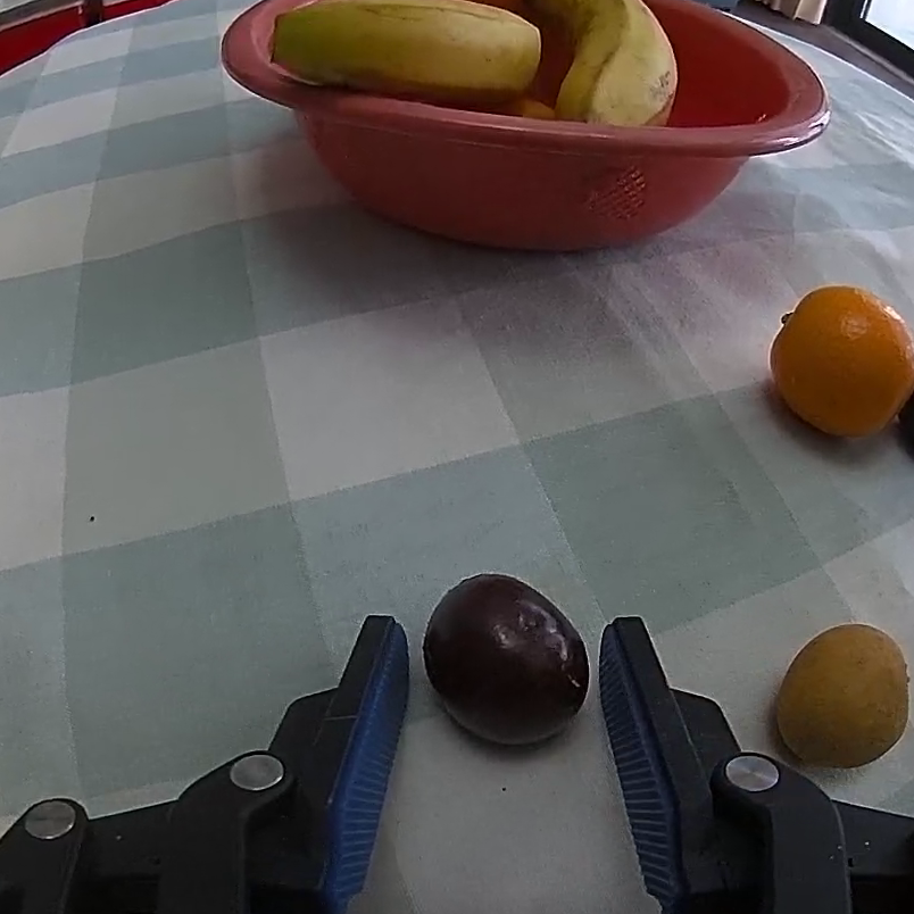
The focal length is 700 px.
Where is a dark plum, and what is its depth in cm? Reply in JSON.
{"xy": [507, 661], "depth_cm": 10.6}
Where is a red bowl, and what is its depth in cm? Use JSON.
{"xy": [524, 183], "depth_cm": 16.3}
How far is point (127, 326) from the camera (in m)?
0.173
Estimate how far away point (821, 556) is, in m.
0.150
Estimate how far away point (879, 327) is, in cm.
15.2
